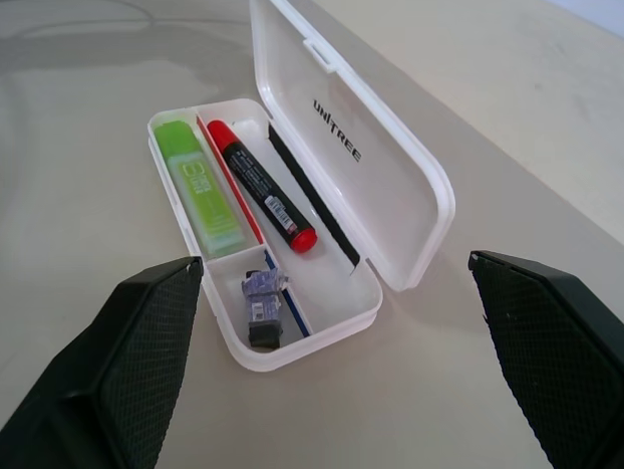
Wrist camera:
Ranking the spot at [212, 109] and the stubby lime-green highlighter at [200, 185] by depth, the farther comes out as the spot at [212, 109].
